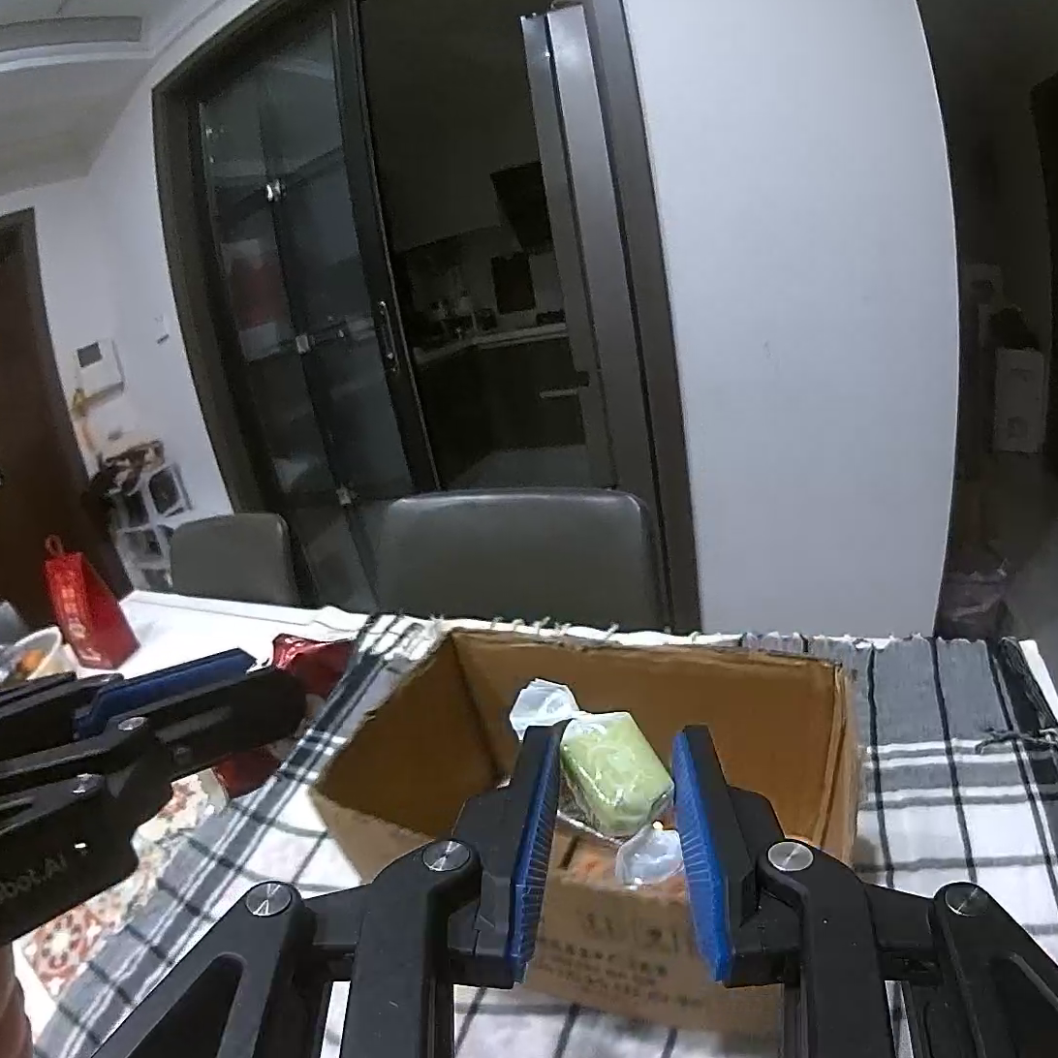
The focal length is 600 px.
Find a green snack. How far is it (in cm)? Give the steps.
Position in the image: (619, 783)
Edge pixels: (577, 718), (646, 823)
Size in the image = √((646 - 577)² + (823 - 718)²) = 126 px
Real size ≈ 2.6 cm
Depth = focal length · real size / size in the image = 600 · 2.6 / 126 = 12.4 cm
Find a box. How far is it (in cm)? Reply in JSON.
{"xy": [614, 949], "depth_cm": 20.8}
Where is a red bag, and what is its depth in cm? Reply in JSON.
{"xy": [103, 620], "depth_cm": 64.3}
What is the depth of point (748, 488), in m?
1.284
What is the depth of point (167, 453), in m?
1.727
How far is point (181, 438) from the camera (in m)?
1.673
